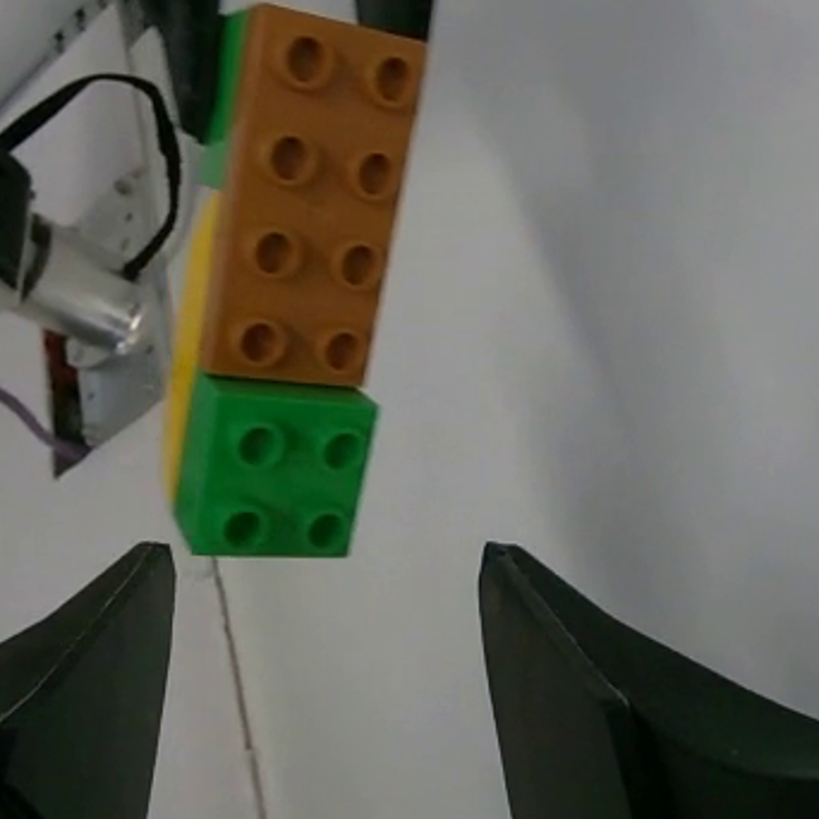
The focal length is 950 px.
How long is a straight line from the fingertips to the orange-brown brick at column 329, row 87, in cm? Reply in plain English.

The gap from the gripper tips to the orange-brown brick at column 329, row 87 is around 8.0 cm.

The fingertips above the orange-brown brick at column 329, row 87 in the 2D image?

No.

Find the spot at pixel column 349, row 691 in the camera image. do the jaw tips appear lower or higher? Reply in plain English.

The jaw tips are higher in the camera image.

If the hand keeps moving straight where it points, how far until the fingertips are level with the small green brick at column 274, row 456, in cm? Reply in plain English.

In the pointing direction, the distance still to close between the jaws and the small green brick at column 274, row 456 is 2.2 cm.

